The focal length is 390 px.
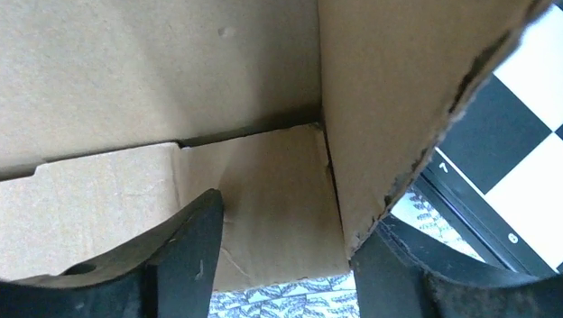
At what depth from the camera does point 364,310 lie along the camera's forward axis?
0.11 m

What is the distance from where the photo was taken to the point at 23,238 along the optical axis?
0.504ft

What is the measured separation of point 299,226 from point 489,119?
3.21 inches

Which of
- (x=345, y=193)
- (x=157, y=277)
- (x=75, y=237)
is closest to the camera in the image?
(x=157, y=277)

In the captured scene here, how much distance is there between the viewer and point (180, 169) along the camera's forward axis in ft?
0.50

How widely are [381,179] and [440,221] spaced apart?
9.3 cm

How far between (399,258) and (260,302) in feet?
0.34

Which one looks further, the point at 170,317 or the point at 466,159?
the point at 466,159

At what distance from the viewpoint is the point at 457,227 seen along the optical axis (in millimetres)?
146

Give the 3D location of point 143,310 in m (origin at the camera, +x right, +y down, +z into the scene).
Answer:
(-0.023, 0.025, 0.066)

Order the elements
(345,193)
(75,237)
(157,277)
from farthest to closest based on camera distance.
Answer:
(75,237) > (345,193) > (157,277)

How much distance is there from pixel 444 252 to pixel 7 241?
16.0 cm

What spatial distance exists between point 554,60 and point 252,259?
136mm

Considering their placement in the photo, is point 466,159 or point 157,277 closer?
point 157,277

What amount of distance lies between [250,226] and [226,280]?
2.1cm

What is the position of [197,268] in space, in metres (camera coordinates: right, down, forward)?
(-0.021, 0.028, 0.099)

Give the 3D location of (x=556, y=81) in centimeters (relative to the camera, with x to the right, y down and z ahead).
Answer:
(10.3, -2.9, 14.2)

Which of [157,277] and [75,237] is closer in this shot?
[157,277]

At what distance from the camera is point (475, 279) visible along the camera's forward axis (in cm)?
6.1

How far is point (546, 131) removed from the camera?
0.467 ft

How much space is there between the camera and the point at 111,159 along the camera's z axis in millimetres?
154

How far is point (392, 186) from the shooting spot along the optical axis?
0.257 ft

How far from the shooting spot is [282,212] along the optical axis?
0.15m
